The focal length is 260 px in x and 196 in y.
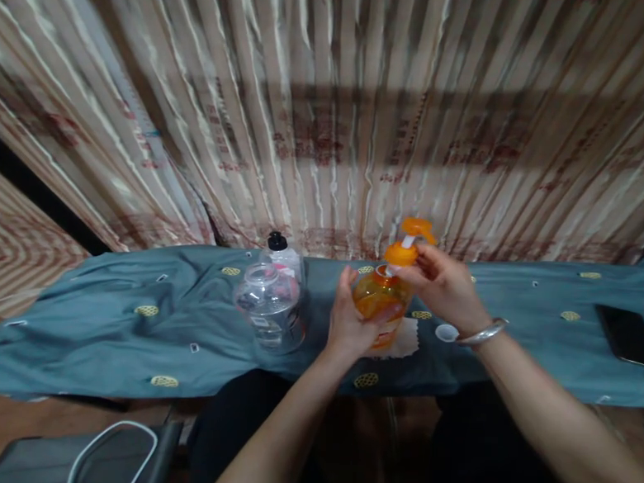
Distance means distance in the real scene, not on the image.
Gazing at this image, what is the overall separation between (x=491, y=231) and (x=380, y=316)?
0.95 meters

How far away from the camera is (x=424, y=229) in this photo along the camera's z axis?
0.25 m

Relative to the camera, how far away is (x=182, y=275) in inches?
23.52

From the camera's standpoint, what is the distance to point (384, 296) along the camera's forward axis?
0.35 meters

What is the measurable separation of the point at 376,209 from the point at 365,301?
30.00 inches

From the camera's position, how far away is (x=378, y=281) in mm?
331

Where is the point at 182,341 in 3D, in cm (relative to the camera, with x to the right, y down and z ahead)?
(-23.6, 22.7, 45.5)

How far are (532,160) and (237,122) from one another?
0.96 metres

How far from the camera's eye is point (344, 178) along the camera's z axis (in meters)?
0.98

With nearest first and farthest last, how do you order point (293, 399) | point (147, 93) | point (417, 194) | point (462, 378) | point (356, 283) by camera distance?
point (293, 399)
point (356, 283)
point (462, 378)
point (147, 93)
point (417, 194)

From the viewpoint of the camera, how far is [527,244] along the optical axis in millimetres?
1055

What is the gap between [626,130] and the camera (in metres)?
0.78

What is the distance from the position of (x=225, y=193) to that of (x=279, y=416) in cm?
100.3

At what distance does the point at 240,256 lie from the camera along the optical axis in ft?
2.20

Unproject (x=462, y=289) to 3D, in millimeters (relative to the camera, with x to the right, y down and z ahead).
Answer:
(138, 62, 243)

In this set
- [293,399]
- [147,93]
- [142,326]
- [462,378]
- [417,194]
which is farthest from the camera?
[417,194]

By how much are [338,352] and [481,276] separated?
1.636 ft

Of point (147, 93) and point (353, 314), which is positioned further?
point (147, 93)

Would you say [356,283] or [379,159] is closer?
[356,283]

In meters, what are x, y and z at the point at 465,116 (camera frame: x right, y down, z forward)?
(0.430, -0.490, 0.799)

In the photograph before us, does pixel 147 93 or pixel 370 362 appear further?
pixel 147 93

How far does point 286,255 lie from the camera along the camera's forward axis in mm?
486

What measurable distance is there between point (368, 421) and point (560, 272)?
28.90 inches
